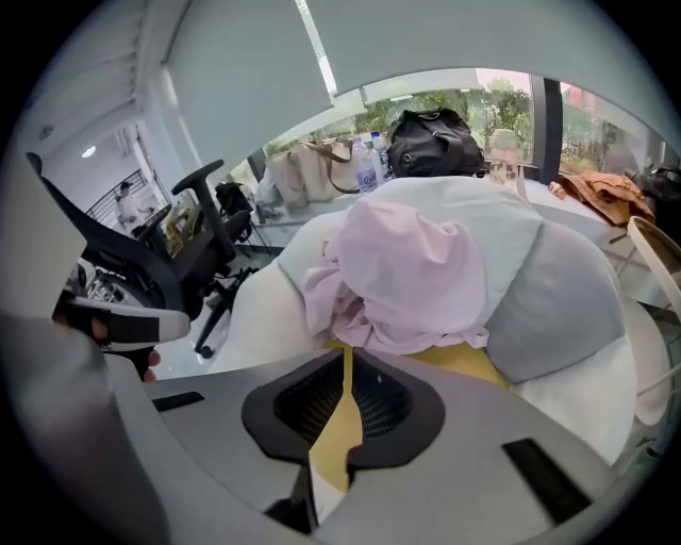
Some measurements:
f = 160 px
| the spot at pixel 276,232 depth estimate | 100.3 cm |
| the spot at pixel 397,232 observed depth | 24.9 cm |
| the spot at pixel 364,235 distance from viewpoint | 26.3 cm |
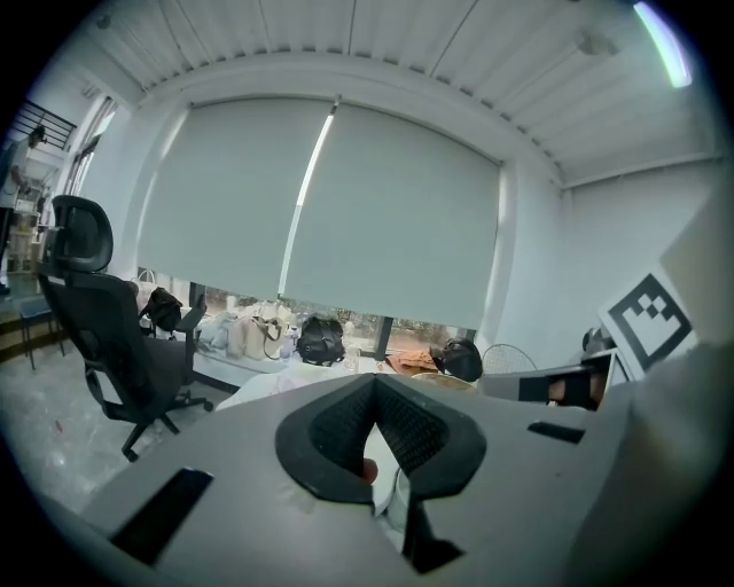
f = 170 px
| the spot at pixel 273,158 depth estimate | 101.5 cm |
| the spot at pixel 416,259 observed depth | 129.8 cm |
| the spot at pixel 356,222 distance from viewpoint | 118.9 cm |
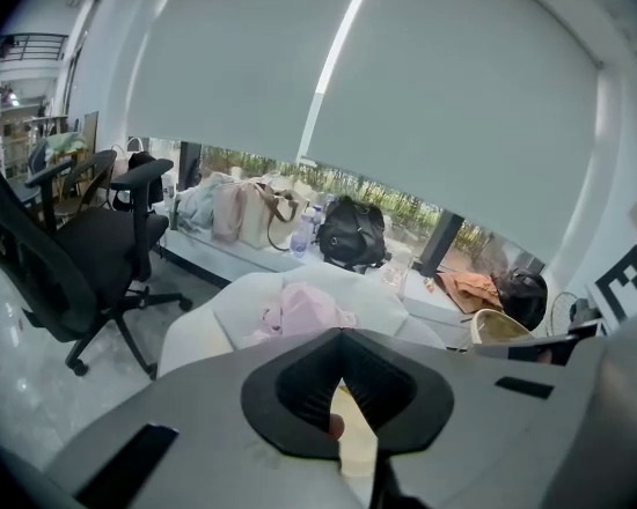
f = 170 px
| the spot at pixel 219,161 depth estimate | 115.8 cm |
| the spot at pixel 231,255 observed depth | 83.8 cm |
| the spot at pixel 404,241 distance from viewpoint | 111.0 cm |
